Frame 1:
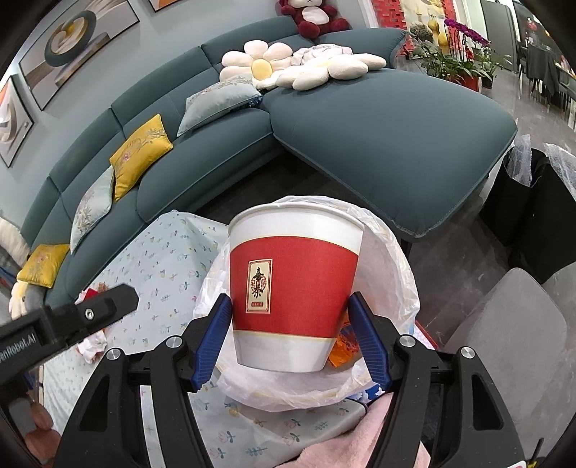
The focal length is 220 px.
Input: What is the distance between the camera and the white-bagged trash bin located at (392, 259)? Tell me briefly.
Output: Maybe 22.1 centimetres.
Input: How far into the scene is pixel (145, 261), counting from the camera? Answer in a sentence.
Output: It's about 41.2 centimetres away.
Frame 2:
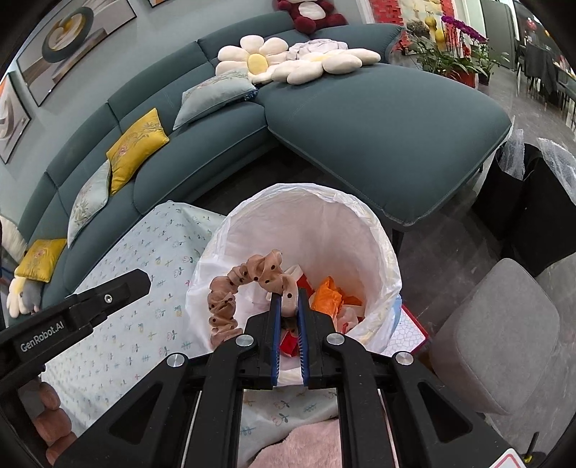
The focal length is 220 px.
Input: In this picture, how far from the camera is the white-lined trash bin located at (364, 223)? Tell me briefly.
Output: Roughly 26.2 centimetres.
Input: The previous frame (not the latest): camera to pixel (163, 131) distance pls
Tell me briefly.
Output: Looks like 95.2 centimetres.
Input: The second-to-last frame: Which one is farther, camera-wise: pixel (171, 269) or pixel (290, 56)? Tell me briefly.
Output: Pixel (290, 56), I'd say.
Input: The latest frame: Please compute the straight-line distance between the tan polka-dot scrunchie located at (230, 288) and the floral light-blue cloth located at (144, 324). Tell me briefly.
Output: ~28.3 centimetres
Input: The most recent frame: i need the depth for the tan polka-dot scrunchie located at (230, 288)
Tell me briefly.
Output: Roughly 13.8 centimetres.
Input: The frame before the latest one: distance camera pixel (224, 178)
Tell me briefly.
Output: Roughly 91.5 centimetres.
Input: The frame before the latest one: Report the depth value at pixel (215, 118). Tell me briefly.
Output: Somewhere near 88.9 centimetres.
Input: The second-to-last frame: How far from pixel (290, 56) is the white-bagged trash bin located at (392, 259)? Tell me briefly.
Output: Best guess: 148.0 centimetres.
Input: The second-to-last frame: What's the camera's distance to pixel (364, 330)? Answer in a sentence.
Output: The depth is 9.0 centimetres.
